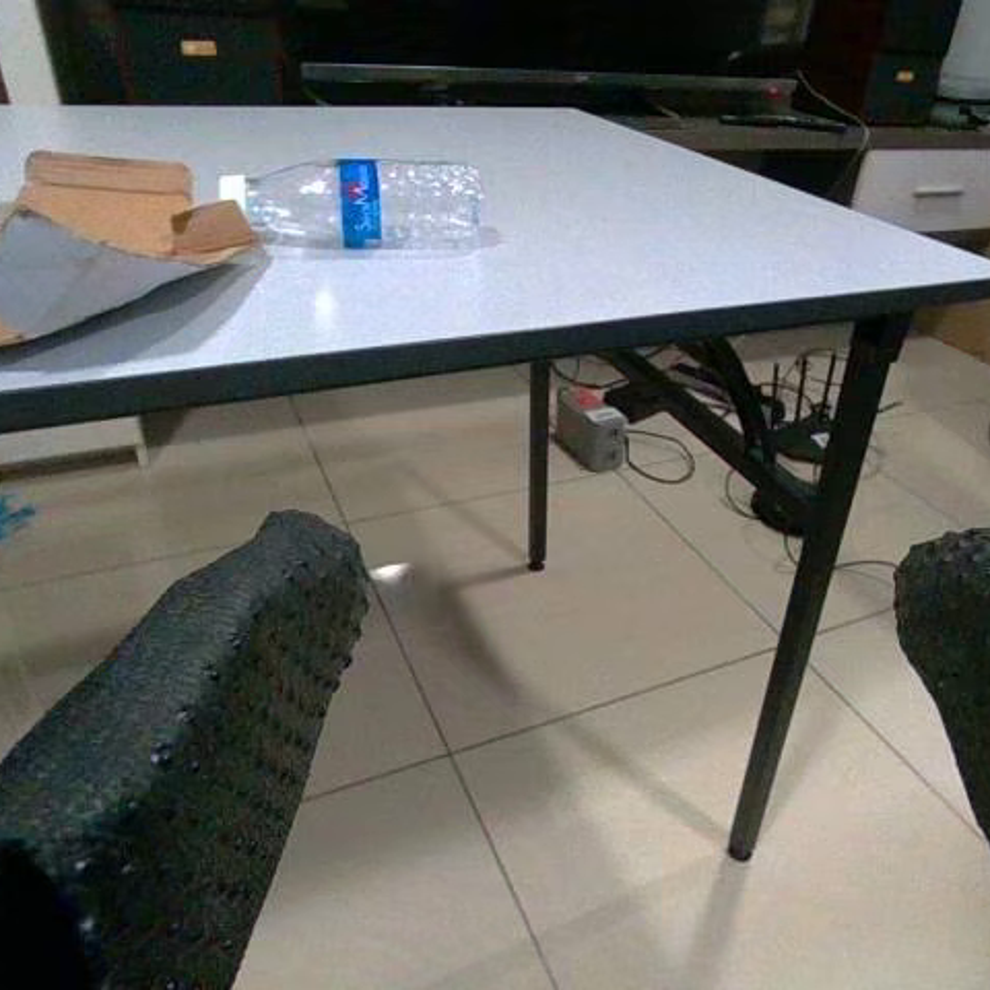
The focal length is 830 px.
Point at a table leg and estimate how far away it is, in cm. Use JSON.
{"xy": [807, 578], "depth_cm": 73.8}
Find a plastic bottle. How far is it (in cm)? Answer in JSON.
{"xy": [359, 205], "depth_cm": 49.7}
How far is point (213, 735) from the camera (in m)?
0.065
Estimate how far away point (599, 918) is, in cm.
88.8
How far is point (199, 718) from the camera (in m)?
0.063
